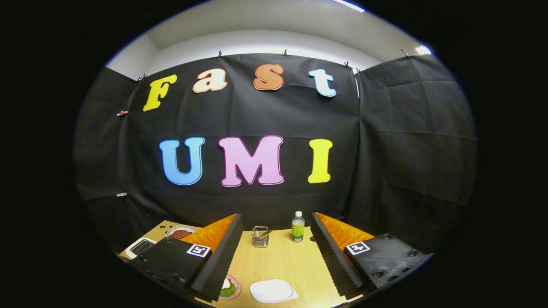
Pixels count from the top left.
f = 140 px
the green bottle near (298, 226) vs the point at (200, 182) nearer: the green bottle near (298, 226)
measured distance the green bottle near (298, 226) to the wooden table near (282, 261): 206 mm
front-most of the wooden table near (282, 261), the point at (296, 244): the wooden table near (282, 261)
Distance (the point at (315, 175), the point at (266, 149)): 341 mm
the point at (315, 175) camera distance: 826 mm
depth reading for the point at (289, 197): 805 mm
